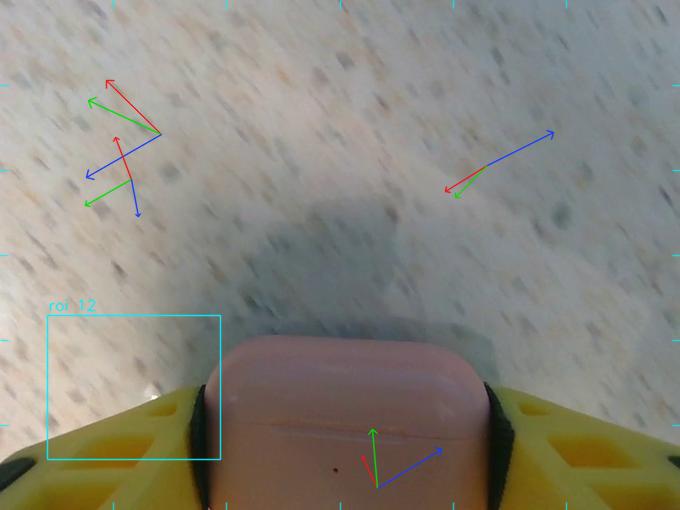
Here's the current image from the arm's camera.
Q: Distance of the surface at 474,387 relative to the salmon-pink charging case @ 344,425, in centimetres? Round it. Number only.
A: 3
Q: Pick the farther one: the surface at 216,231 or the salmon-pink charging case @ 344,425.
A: surface at 216,231
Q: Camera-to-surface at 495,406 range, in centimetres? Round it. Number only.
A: 8
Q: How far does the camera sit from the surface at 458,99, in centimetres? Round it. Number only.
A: 10
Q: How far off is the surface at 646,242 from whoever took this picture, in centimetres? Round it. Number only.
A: 10
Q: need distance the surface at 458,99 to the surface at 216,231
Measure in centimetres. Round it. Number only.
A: 7
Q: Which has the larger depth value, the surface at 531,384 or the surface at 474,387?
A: surface at 531,384
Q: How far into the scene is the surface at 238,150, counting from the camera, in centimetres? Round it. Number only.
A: 10
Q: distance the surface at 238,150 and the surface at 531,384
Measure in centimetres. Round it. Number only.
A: 9
